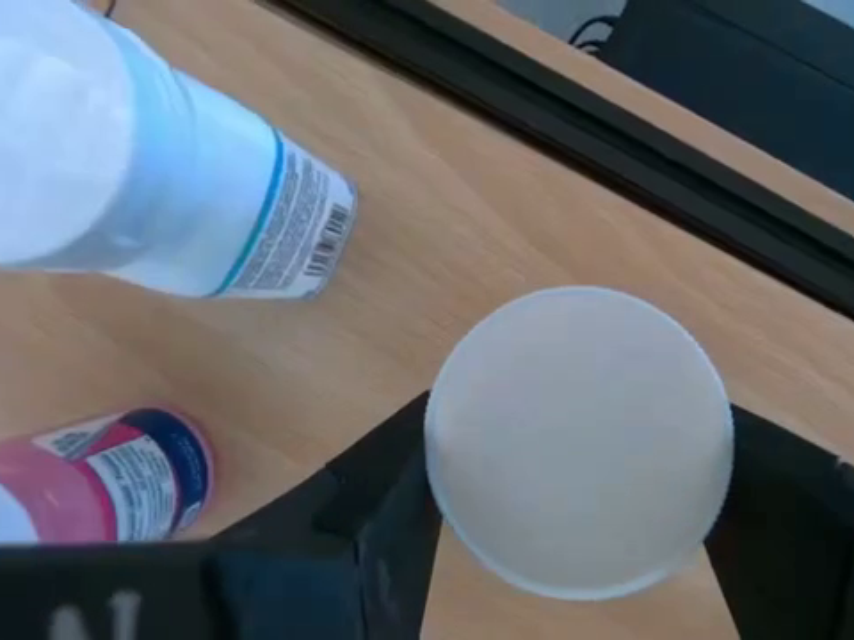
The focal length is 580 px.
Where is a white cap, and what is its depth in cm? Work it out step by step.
Position in the image: (579, 411)
Opposite edges: (579, 288), (579, 598)
Apparent size = 598 − 288 = 310 px
Real size ≈ 4.4 cm
Depth = focal length × real size ÷ apparent size = 580 × 4.4 ÷ 310 = 8.2 cm
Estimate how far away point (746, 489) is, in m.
0.078
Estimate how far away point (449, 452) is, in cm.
8.5
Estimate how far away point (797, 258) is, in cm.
17.8
